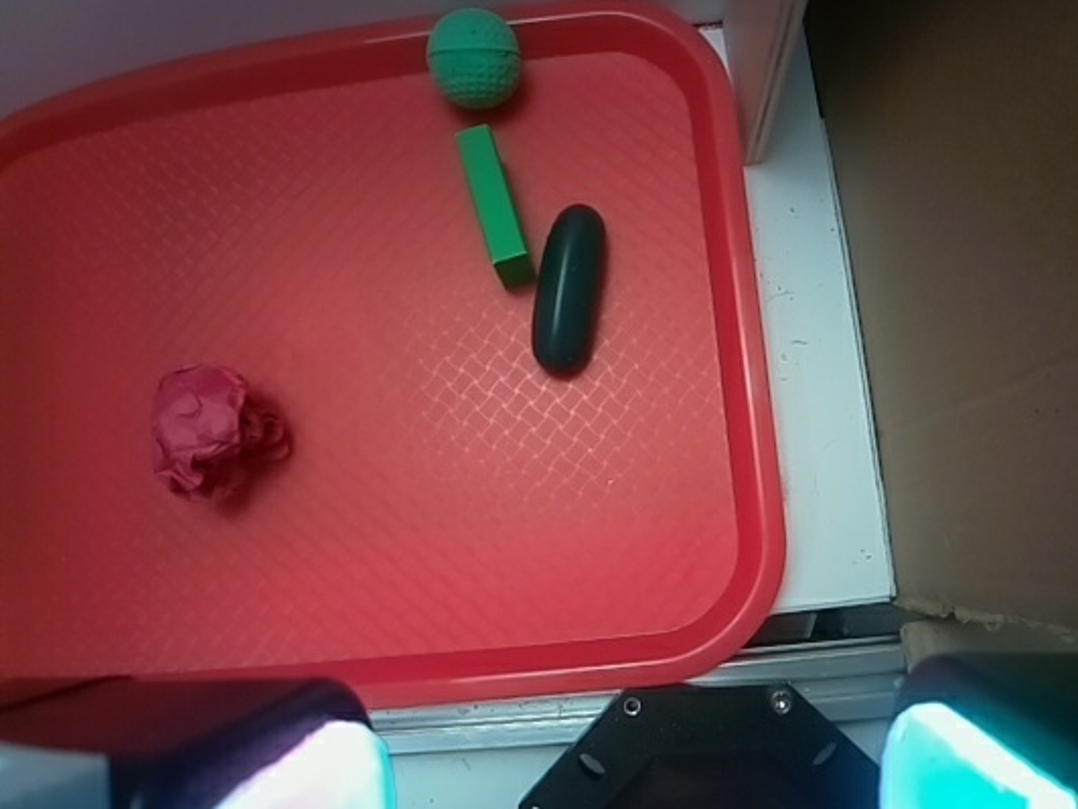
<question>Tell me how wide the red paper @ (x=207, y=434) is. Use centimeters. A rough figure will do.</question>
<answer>~5 cm</answer>
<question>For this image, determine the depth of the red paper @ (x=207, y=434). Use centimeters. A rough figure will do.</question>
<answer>~27 cm</answer>
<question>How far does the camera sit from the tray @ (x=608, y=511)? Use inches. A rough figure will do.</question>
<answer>~12 in</answer>
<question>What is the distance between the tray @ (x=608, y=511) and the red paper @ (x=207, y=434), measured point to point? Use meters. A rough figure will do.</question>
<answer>~0.17 m</answer>
